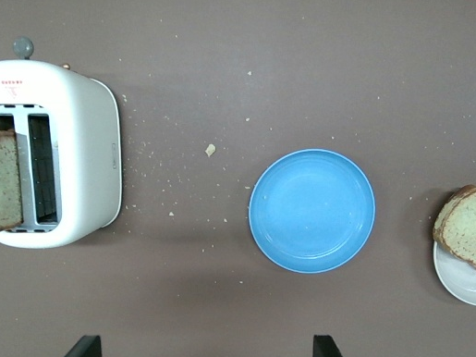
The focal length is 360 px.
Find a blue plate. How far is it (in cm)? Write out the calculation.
Location: (311, 205)
Endpoints: (249, 210), (374, 210)
Span in pixels = 374 - 249 = 125 px
Physical span ~ 19.8 cm
Distance from the camera = focal length * physical span / span in pixels = 360 * 19.8 / 125 = 57.0 cm
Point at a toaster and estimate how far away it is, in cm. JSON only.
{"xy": [63, 115], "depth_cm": 40.7}
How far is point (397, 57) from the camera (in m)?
0.544
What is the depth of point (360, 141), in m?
0.566
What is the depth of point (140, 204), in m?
0.585
